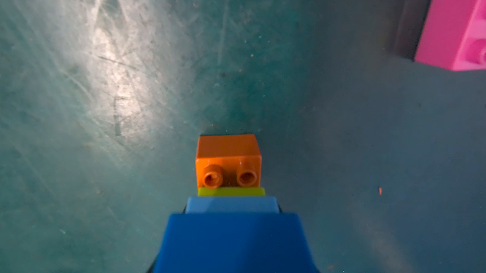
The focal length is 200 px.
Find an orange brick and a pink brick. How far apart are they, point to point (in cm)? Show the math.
Orange brick: at (228, 156), depth ≈ 9.0 cm
Pink brick: at (458, 13), depth ≈ 8.2 cm
Difference in the image plane ≈ 11.0 cm
Depth difference = 9.0 − 8.2 = 0.8 cm
Distance = √(difference in the image plane² + depth difference²) = √(11.0² + 0.8²) = 11.0 cm
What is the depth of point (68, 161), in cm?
11.0
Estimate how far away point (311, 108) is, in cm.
10.9
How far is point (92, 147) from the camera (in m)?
0.108
